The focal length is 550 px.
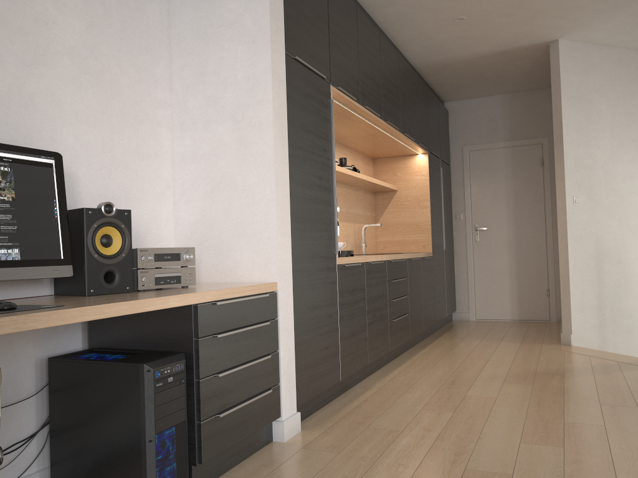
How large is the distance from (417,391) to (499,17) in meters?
2.98

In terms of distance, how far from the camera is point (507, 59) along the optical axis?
536 cm

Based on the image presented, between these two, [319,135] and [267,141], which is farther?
[319,135]

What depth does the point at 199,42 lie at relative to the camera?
282 cm

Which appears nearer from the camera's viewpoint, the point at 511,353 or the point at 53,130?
the point at 53,130

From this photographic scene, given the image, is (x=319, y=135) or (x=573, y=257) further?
(x=573, y=257)

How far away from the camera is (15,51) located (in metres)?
2.07

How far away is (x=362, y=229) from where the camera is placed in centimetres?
528

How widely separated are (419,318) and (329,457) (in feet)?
9.41

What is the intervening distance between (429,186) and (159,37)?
352 cm

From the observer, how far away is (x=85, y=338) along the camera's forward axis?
2.31 metres

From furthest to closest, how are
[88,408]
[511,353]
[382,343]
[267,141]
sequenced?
[511,353], [382,343], [267,141], [88,408]

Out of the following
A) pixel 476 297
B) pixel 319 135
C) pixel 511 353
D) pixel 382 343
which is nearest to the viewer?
pixel 319 135

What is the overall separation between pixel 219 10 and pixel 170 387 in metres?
1.86

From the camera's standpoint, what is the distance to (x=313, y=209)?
3024 mm

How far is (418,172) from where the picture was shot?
18.9ft

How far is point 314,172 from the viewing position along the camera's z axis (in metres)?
3.07

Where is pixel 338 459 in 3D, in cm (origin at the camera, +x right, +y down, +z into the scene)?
(8, 94, 235)

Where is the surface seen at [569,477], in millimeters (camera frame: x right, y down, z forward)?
(944, 901, 2084)

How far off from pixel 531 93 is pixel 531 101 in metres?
0.10

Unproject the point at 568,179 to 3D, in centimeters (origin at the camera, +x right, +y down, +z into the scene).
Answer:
(220, -52, 486)

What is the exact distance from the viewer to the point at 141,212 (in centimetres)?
265

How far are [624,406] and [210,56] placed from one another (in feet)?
9.36
